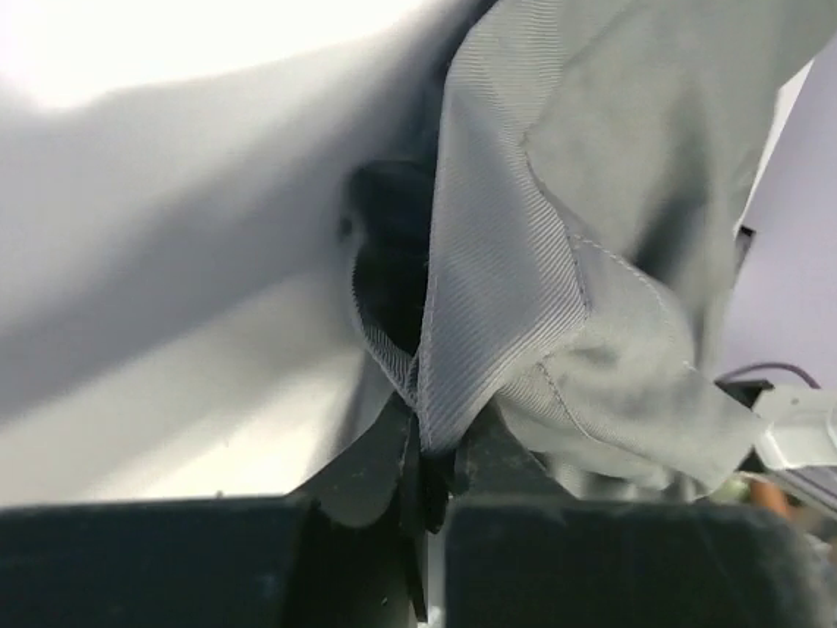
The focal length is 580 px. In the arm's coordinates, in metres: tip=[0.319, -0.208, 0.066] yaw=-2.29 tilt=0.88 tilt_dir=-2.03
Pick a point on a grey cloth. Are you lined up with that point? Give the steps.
Grey cloth: at (610, 91)
Where the gripper would land if lowered straight down: (312, 302)
Gap right in the image ≈ 0.125 m
Gap up in the image ≈ 0.038 m
Image right, in the arm's axes = (cos(yaw), sin(yaw)) = (cos(-2.29), sin(-2.29)) = (-0.659, -0.752)
Image up, in the arm's axes = (-sin(yaw), cos(yaw)) = (0.752, -0.659)
Move = gap right × image right + gap up × image up = 0.125 × (-0.659, -0.752) + 0.038 × (0.752, -0.659) = (-0.054, -0.119) m
New position = tip + move = (0.319, -0.208) + (-0.054, -0.119) = (0.265, -0.327) m
Length of the move = √((-0.054)² + (-0.119)²) = 0.131 m
Lined up (within 0.02 m)? 0.131 ≥ 0.02, so no
